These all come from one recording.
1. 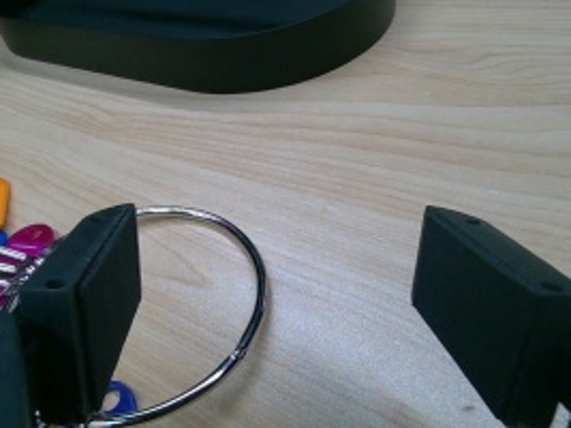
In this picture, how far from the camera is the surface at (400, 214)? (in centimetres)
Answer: 16.6
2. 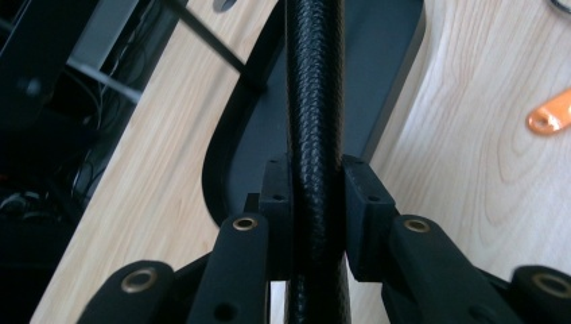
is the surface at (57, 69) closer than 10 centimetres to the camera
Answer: No.
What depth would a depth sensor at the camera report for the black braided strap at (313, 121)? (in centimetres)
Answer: 9.5
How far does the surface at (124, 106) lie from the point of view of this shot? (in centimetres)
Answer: 158.3
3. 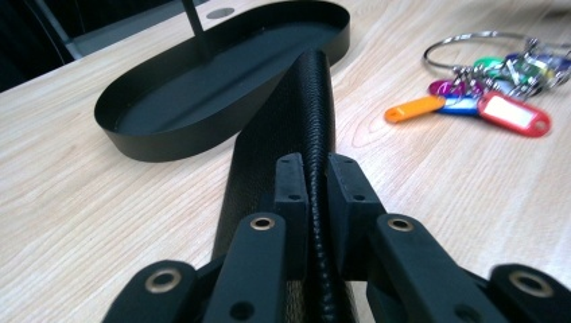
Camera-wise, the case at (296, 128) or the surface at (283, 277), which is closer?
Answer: surface at (283, 277)
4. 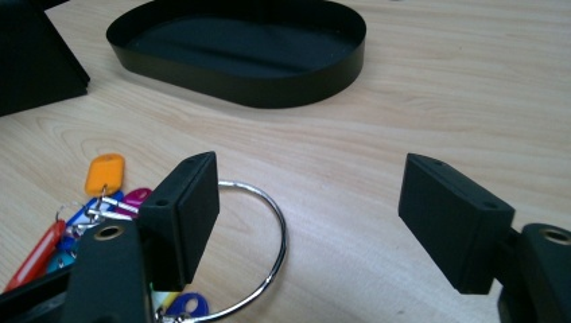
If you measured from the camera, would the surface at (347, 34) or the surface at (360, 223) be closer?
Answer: surface at (360, 223)
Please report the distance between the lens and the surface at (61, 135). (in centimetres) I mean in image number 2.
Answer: 136.1
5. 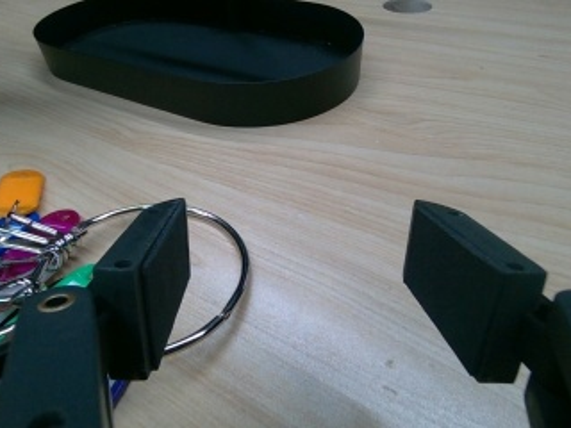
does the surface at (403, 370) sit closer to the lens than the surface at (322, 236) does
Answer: Yes.
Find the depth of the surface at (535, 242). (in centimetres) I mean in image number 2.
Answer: 18.3
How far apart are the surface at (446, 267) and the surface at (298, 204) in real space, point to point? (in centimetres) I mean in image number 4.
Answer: 10.5
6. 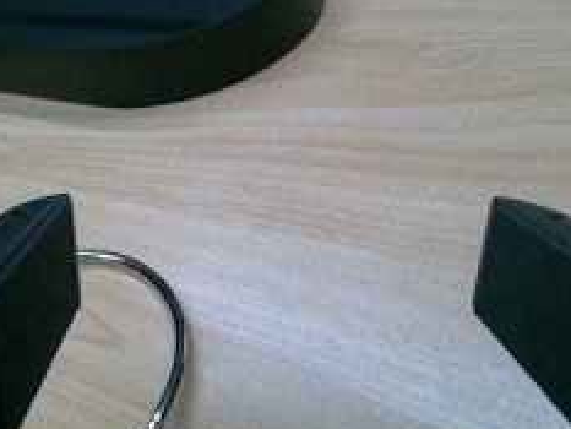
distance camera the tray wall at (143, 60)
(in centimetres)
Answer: 20.6
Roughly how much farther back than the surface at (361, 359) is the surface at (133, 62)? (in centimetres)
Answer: 6.9
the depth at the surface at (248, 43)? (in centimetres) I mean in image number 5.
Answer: 34.6
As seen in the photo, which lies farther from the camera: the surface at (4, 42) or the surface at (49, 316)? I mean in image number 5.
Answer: surface at (4, 42)
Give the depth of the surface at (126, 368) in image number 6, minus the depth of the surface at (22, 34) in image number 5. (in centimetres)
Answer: -24.4
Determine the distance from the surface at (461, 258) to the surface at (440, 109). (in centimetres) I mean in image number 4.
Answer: 17.7
